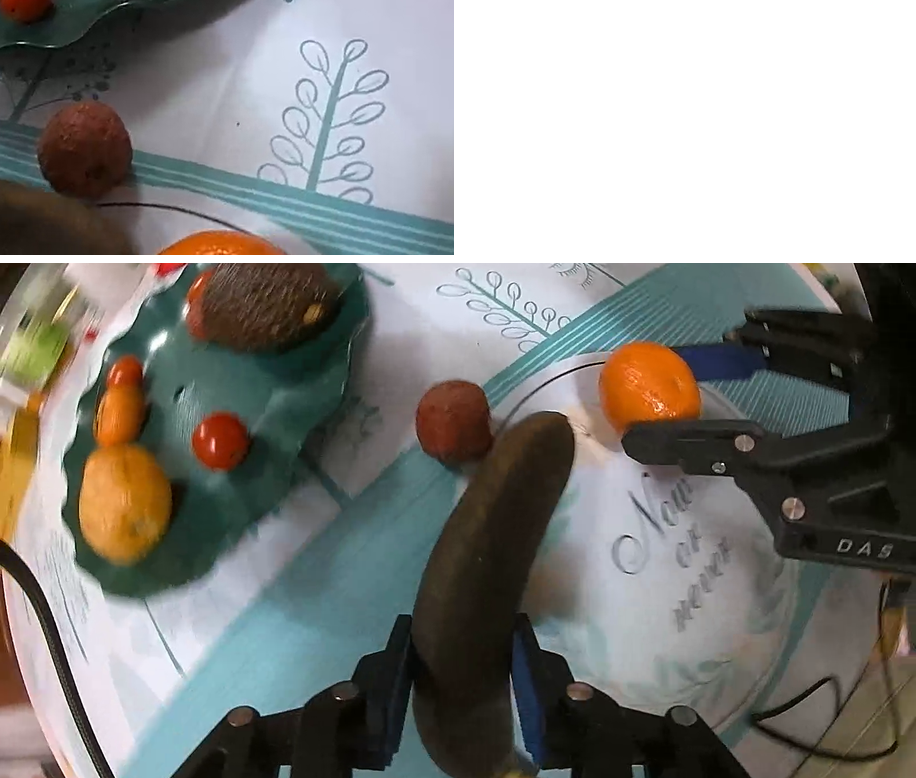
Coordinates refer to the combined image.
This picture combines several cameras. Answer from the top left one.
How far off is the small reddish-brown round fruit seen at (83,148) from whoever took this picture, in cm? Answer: The z-distance from the camera to the small reddish-brown round fruit seen at (83,148) is 14.6 cm.
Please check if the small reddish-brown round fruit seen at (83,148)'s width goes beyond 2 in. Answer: No
